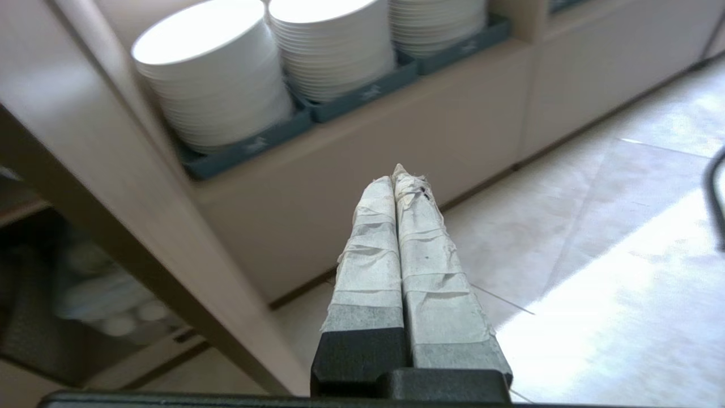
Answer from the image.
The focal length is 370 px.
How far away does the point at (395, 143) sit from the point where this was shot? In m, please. Approx. 0.814 m
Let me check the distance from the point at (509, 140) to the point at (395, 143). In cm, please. Approx. 40.5 cm
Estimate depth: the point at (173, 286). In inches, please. Approx. 8.4 in
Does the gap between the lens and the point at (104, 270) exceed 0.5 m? Yes
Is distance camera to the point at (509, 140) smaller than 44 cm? No
